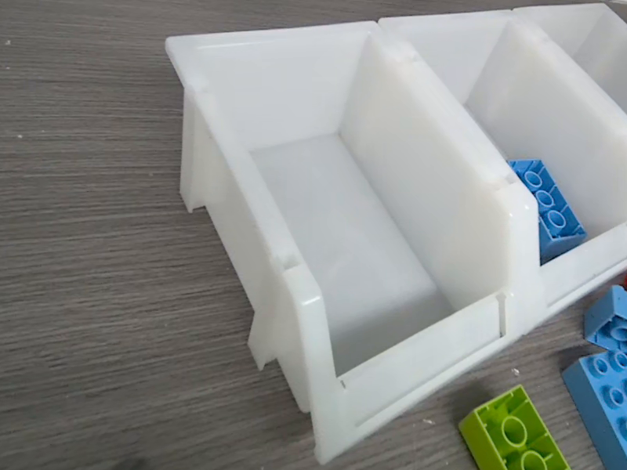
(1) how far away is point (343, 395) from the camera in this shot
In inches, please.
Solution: 8.4 inches
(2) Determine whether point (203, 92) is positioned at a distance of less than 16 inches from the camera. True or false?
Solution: True
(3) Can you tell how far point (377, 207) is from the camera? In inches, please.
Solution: 12.9 inches
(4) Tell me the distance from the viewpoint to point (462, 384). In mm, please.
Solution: 274 millimeters
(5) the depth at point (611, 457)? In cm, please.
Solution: 25.8 centimeters
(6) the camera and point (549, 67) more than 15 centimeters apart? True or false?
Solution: True
